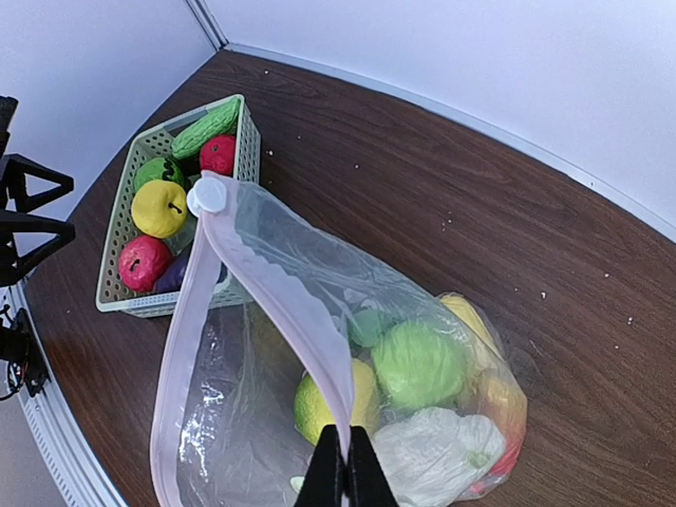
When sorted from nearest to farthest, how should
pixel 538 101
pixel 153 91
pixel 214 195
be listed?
pixel 214 195
pixel 538 101
pixel 153 91

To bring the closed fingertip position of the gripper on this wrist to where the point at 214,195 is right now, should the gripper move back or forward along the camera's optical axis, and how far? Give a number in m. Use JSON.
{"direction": "forward", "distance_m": 0.041}

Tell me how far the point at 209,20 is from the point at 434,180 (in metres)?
0.65

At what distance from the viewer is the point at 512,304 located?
0.35 m

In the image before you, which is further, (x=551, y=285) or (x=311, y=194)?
(x=311, y=194)

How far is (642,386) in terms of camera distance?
0.897 feet

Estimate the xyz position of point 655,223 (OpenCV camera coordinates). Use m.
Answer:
(0.403, -0.036, 0.339)

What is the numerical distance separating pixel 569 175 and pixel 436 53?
238mm

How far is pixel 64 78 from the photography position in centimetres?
49.2

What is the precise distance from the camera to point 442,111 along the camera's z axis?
479 mm

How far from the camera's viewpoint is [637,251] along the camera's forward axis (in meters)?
0.33

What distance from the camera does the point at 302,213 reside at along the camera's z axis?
1.484 ft

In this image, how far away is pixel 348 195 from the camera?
0.45 meters

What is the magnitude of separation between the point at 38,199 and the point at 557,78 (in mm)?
585

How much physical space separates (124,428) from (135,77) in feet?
2.22

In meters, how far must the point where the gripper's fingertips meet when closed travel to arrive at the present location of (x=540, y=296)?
0.33

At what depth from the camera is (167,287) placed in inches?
15.11

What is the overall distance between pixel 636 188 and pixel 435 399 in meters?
0.38

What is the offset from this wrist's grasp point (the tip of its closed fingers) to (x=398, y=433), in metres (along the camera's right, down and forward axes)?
(0.035, 0.065, 0.122)

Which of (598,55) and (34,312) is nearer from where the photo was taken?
(598,55)

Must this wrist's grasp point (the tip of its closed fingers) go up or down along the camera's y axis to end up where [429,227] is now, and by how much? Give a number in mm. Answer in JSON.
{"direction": "up", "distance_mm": 82}

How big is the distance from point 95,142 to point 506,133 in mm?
778

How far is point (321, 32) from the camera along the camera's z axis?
20.25 inches

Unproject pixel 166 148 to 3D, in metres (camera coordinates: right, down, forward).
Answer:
(-0.287, -0.167, 0.519)

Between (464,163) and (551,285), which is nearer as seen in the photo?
(551,285)

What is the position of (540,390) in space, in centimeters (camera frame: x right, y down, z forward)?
(20.0, 14.1, 30.7)

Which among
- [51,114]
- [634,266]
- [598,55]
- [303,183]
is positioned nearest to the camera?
[598,55]
